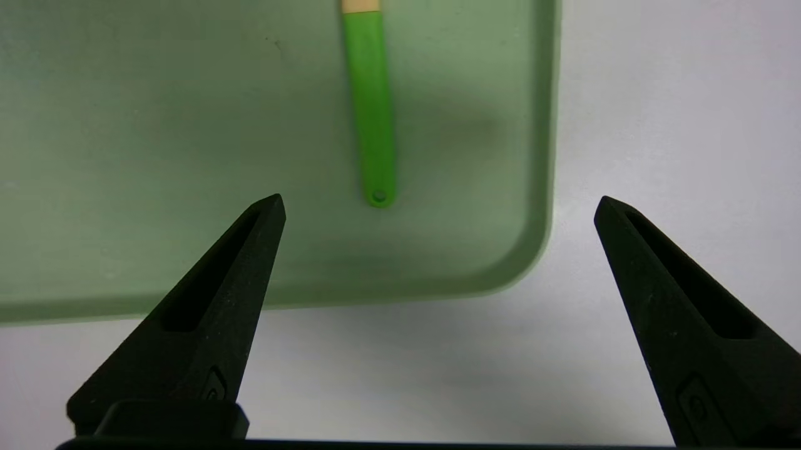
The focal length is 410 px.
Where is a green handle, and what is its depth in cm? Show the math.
Pixel: (363, 22)
Endpoints: (353, 111), (391, 107)
Size in pixels = sqrt((391 - 353)^2 + (111 - 107)^2) = 38 px
True size: about 1.5 cm
Distance = focal length * true size / size in pixels = 410 * 1.5 / 38 = 16.2 cm
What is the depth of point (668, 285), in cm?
8.3
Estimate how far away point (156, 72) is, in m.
0.168
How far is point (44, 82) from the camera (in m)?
0.169
